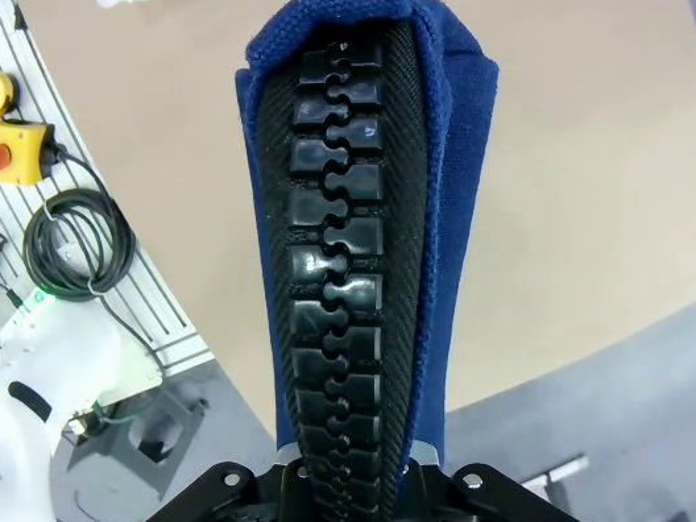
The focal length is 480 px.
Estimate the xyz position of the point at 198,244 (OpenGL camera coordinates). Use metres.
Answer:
(-0.141, 0.016, -0.438)

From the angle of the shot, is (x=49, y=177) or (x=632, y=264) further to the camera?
(x=49, y=177)

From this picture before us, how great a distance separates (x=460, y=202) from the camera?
12.1 cm

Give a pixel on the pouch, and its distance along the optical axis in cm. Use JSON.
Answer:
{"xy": [353, 245], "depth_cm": 6.8}

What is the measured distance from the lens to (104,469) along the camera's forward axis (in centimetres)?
120.5

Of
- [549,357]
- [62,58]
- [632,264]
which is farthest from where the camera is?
[549,357]

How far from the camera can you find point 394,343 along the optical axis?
7.2 cm

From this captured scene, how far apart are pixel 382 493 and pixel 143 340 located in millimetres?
623

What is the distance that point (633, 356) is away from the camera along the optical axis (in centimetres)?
160.3

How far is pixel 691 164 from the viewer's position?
0.404 meters

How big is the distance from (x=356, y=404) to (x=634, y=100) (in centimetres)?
44.6

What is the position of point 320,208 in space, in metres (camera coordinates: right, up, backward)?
(-0.004, 0.007, -0.067)

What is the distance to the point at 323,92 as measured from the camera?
0.065 meters

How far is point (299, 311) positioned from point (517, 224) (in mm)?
400

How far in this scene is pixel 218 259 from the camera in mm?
444

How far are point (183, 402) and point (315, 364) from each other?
1.730 m

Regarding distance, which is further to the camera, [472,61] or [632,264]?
[632,264]

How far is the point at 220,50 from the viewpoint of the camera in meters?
0.368
